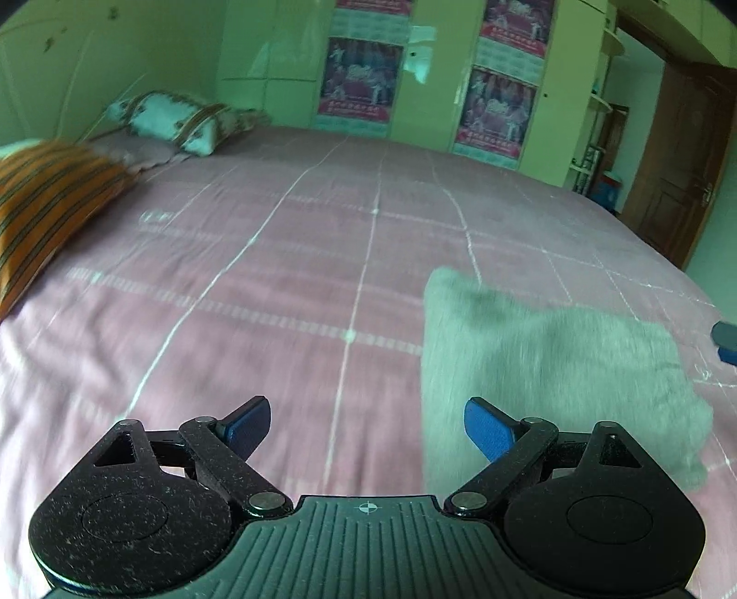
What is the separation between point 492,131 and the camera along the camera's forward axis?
5.060ft

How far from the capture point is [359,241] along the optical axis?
1.387 ft

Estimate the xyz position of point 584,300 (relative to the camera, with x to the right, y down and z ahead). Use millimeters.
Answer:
(308, -30, 426)

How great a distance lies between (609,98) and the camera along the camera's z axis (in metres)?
3.721

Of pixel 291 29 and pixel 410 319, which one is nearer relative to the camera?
pixel 410 319

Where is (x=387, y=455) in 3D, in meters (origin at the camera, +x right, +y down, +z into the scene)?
(0.010, 0.079, 0.193)

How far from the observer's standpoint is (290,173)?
0.609 meters

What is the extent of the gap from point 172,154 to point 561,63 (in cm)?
188.0

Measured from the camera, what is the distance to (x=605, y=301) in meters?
0.440

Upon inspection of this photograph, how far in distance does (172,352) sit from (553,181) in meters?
2.063

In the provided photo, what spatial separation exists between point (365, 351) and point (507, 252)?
1.088 ft

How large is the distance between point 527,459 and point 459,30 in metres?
1.893

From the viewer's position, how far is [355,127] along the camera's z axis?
156.7 cm

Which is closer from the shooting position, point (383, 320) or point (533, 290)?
point (383, 320)

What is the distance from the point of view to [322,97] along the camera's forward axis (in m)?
1.465

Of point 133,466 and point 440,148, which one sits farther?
point 440,148

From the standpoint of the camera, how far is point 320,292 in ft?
1.054

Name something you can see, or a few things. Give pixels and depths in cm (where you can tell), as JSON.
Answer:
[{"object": "orange striped pillow", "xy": [45, 208]}, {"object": "brown door", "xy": [687, 170]}, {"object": "grey fleece pants", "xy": [548, 363]}, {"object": "white patterned pillow", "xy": [180, 119], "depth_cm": 62.5}, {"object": "pink bedspread", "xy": [275, 284], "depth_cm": 31.9}]
